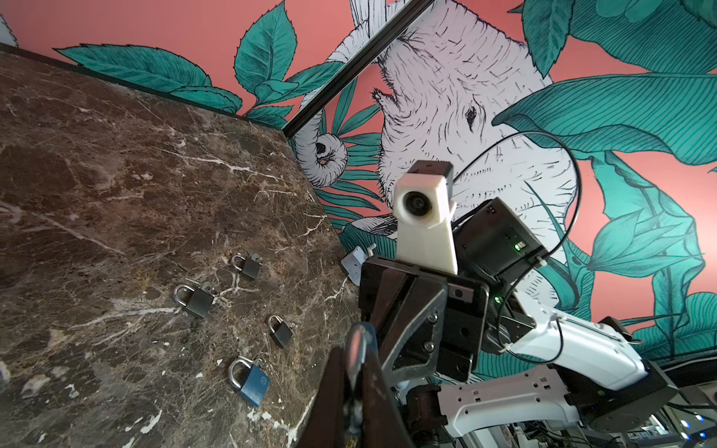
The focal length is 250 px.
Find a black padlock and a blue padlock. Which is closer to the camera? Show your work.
Black padlock: at (250, 266), depth: about 44.3 cm
Blue padlock: at (255, 386), depth: about 34.8 cm
Comparison: 34.8 < 44.3
Answer: blue padlock
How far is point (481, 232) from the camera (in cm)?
24.8
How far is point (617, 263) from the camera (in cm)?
57.9
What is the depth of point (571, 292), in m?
0.622
